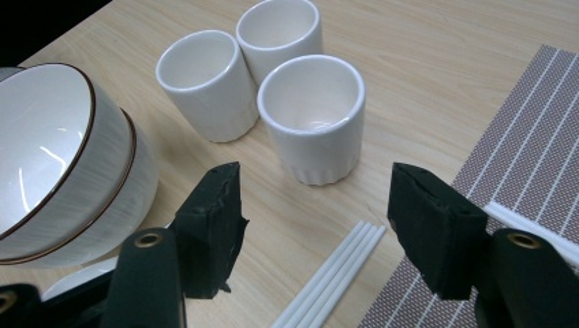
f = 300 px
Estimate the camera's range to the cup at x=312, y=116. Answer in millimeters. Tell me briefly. The cup at x=312, y=116 appears at a camera distance of 225mm.
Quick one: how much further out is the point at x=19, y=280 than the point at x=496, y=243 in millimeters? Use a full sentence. The offset in depth of the point at x=19, y=280 relative to the point at x=496, y=243 is 156mm.
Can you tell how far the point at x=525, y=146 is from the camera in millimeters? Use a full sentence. The point at x=525, y=146 has a depth from the camera of 206mm.
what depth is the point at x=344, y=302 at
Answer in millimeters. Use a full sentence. The camera sees the point at x=344, y=302 at a depth of 176mm.
